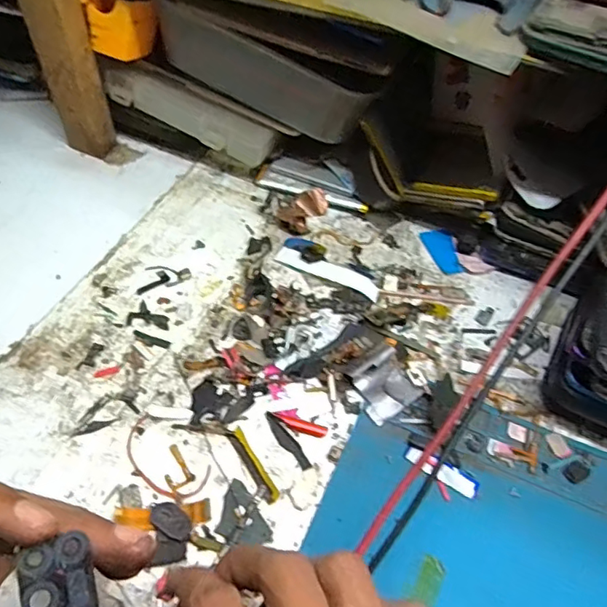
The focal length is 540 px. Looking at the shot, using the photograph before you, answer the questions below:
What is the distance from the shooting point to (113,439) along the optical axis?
10.78 inches

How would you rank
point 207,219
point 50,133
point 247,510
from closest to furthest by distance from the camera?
point 247,510, point 207,219, point 50,133

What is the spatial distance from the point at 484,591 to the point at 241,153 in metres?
0.304

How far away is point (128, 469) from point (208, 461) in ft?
0.127

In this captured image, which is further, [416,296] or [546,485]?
[416,296]

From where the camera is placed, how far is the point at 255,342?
0.311 m

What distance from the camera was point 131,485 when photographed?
0.259m

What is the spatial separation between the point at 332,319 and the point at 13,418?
18.1 centimetres

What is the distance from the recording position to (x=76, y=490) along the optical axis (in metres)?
0.256

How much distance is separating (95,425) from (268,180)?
213mm

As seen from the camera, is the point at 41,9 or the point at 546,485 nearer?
the point at 546,485

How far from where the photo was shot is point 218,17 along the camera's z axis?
35.1 cm

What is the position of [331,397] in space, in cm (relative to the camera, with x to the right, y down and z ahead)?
(1.5, 5.1, 29.3)

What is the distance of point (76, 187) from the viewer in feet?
1.306

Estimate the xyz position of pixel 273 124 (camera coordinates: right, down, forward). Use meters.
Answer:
(-0.021, -0.128, 0.385)

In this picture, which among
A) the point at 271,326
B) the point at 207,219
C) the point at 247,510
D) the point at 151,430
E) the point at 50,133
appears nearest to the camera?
the point at 247,510

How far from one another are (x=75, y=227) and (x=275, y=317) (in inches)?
6.46

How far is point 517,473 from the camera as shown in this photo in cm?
27.1

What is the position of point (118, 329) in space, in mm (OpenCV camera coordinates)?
(-108, 15, 316)

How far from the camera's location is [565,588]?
0.240 m

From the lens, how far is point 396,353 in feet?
1.015

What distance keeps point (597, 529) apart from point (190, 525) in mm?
191

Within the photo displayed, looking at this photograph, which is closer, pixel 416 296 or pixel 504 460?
pixel 504 460
